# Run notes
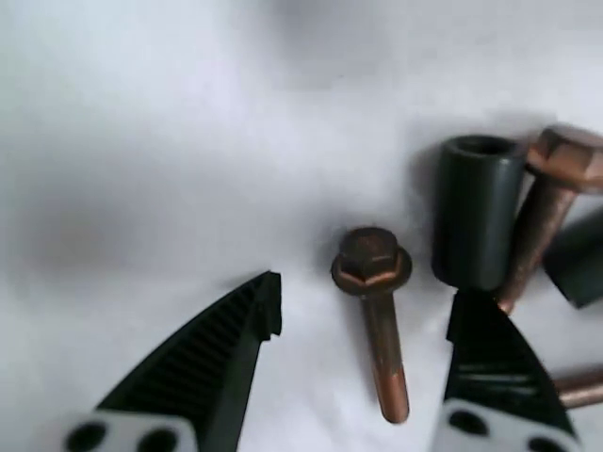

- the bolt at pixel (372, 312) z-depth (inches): 5.1
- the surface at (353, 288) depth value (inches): 4.7
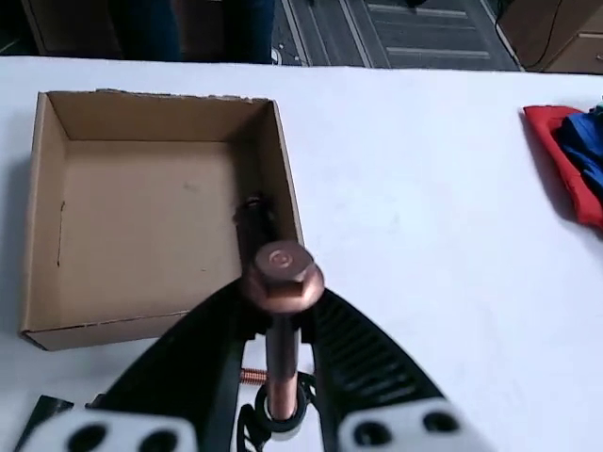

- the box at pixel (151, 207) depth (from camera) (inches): 12.9
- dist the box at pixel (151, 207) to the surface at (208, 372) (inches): 10.2
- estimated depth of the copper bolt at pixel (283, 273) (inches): 4.2
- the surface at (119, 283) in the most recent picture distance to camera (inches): 11.6
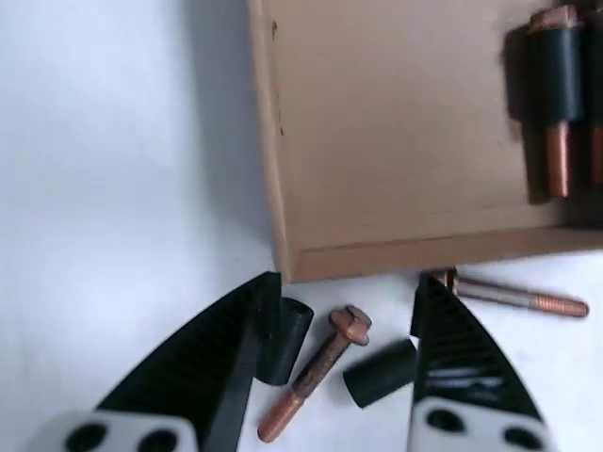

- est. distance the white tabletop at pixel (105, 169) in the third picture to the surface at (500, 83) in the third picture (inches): 7.3
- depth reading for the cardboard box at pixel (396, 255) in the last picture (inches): 7.0
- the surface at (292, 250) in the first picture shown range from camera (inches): 5.1
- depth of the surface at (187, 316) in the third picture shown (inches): 8.0
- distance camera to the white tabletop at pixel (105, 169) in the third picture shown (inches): 7.9
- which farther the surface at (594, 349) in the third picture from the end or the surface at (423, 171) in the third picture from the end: surface at (594, 349) in the third picture from the end
